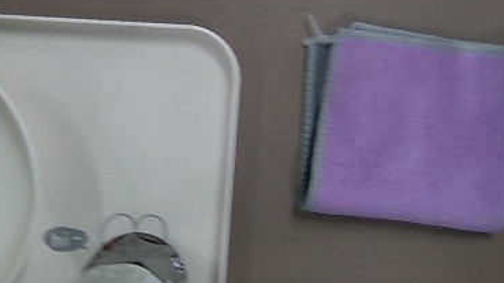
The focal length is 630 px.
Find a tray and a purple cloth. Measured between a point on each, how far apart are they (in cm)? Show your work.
Tray: pixel (127, 105), depth ≈ 40.6 cm
Purple cloth: pixel (418, 136), depth ≈ 39.4 cm
Difference across the image ≈ 18.3 cm
Depth difference = 40.6 - 39.4 = 1.2 cm
Straight-line distance = sqrt(difference across the image^2 + depth difference^2) = sqrt(18.3^2 + 1.2^2) = 18.3 cm
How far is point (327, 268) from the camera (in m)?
0.409
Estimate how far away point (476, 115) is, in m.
0.393
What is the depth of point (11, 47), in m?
0.405
